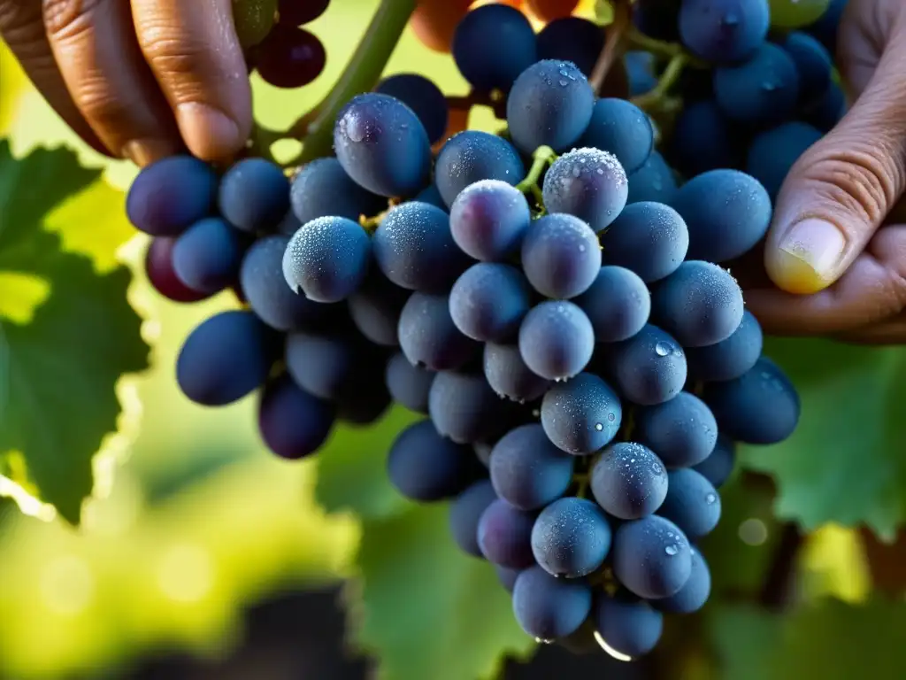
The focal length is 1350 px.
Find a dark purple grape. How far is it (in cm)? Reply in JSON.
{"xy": [290, 57], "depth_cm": 32.6}
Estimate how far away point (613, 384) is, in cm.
28.5
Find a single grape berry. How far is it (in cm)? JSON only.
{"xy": [382, 145], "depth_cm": 28.5}
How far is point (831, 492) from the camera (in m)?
0.378
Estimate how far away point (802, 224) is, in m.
0.298
